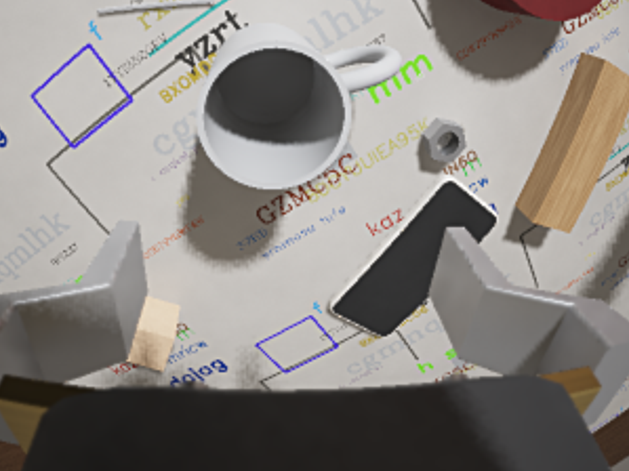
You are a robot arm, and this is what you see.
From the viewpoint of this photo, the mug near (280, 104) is 0.27 meters away.
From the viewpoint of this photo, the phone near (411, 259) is 0.34 meters away.
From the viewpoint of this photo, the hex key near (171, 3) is 0.23 meters away.
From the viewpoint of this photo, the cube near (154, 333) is 0.31 meters away.
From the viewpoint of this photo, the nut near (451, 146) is 0.30 meters away.
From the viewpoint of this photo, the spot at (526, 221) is 0.35 meters away.
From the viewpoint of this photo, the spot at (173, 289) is 0.34 meters away.
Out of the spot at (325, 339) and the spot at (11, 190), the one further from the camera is the spot at (325, 339).
